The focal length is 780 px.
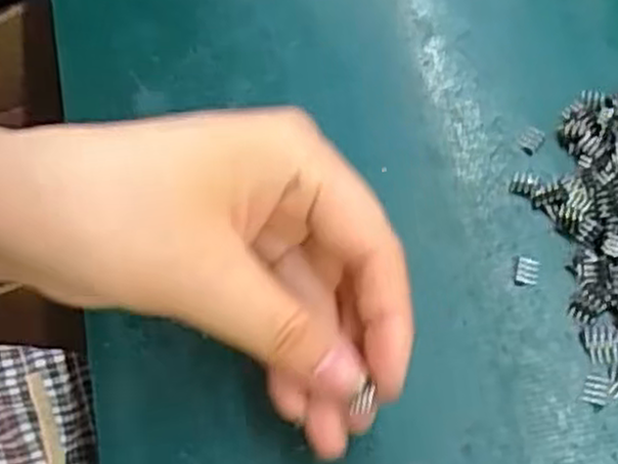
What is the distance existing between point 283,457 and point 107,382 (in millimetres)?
63

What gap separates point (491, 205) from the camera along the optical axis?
27.8 cm

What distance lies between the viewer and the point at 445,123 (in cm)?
29.4

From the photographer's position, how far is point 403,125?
296 millimetres

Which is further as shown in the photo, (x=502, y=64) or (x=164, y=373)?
(x=502, y=64)

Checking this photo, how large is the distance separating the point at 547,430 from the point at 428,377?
0.042 m

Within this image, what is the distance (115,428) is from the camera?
0.254 m

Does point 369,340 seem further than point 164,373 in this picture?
No

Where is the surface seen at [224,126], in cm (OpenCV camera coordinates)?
(-2.1, -2.7, 20.6)

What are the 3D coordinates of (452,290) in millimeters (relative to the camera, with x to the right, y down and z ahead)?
(50, 20, 265)

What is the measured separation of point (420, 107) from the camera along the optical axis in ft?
0.981

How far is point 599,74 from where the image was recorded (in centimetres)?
29.9

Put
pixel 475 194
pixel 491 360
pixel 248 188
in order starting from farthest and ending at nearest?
pixel 475 194 → pixel 491 360 → pixel 248 188

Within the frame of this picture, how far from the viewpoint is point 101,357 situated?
0.266 meters

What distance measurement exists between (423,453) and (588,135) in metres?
0.132

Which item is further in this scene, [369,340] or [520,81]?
[520,81]

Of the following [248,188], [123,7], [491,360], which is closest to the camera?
[248,188]

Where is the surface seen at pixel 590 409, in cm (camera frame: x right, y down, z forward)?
(9.2, 5.8, 24.3)

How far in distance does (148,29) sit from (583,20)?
17.6cm

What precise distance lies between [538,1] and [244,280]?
192mm

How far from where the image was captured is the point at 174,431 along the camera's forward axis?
252 millimetres

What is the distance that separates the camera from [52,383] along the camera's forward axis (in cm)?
40.6

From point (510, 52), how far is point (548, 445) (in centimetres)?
15.5
